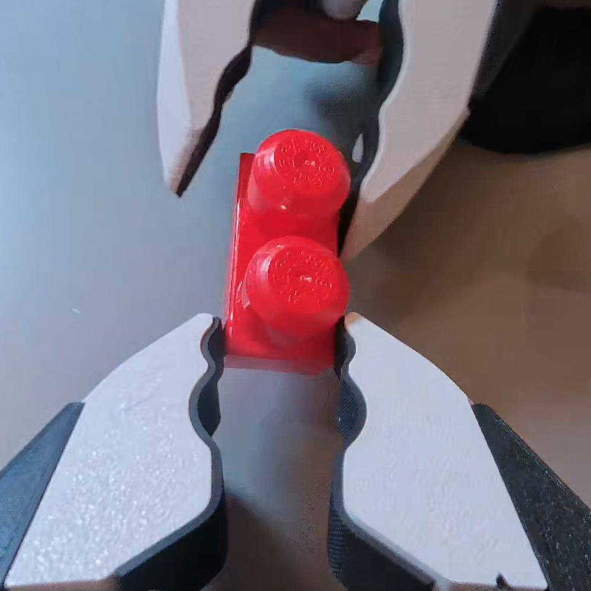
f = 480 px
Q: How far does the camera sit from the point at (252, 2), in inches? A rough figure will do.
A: 5 in, roughly.
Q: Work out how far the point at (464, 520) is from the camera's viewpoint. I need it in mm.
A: Its depth is about 69 mm.
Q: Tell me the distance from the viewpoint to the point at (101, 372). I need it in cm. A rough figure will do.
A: That's 15 cm.
